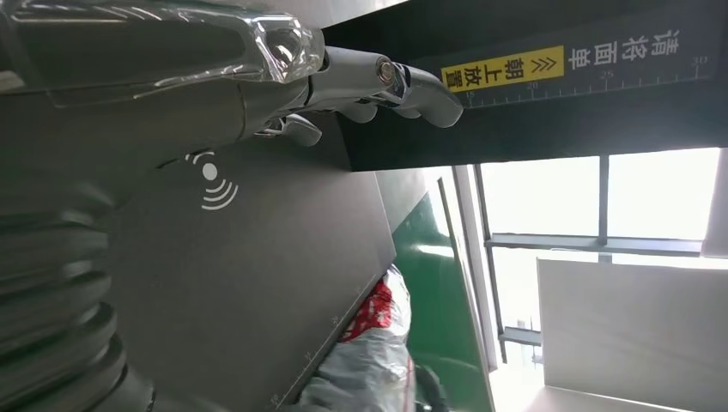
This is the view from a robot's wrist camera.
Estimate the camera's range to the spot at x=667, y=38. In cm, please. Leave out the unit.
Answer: 21
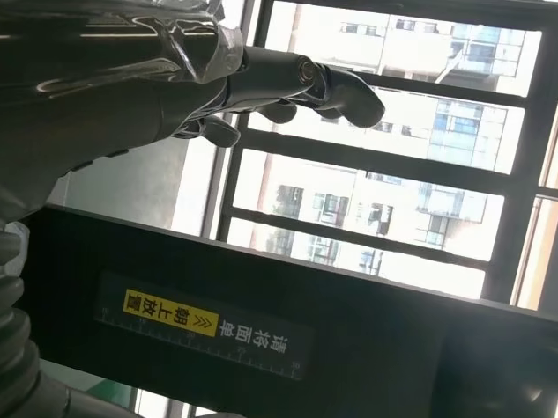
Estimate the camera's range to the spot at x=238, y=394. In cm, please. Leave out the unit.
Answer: 30
